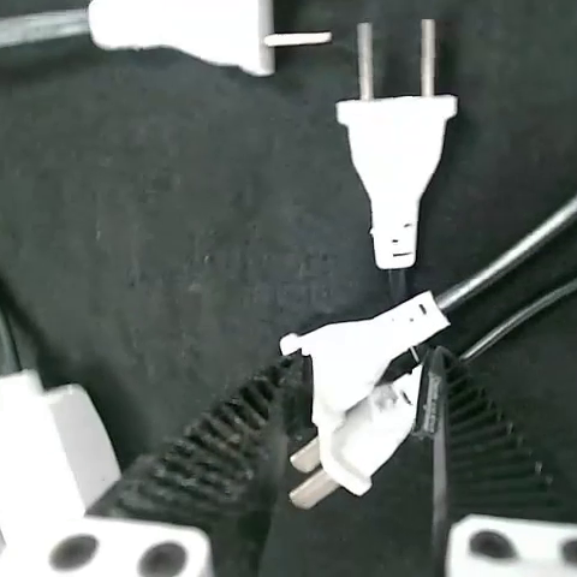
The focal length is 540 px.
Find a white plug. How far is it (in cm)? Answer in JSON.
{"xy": [225, 33], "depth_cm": 11.8}
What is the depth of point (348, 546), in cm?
16.6
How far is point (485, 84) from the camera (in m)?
0.117
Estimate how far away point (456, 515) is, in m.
0.080
